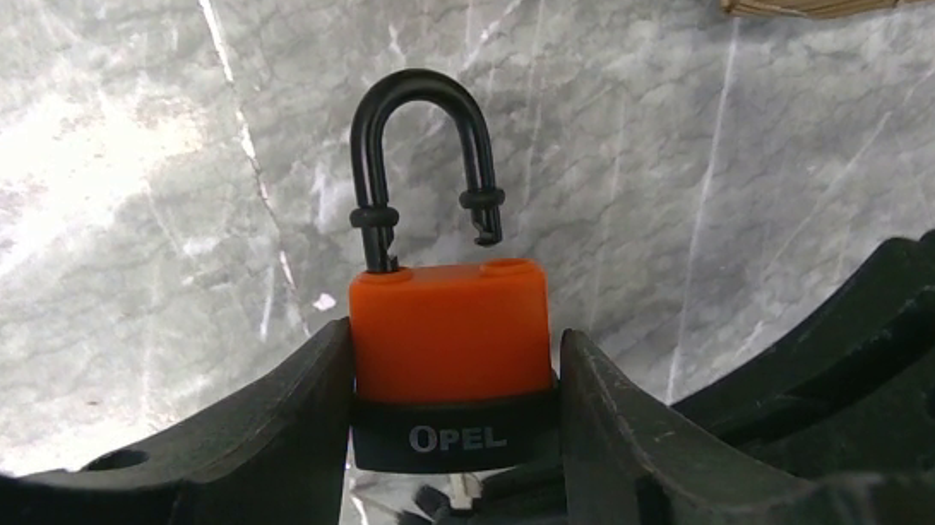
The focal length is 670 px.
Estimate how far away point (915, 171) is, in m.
0.29
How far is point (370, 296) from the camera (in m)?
0.14
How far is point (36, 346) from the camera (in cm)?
20.0
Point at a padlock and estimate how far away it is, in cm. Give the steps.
Pixel: (456, 394)
Edge pixels: (364, 272), (540, 267)
Size in the image = √((540 - 364)² + (272 - 267)²) = 176 px
Real size ≈ 3.7 cm
Distance = focal length × real size / size in the image = 670 × 3.7 / 176 = 14.1 cm
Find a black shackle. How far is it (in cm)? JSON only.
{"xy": [408, 86], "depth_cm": 14.1}
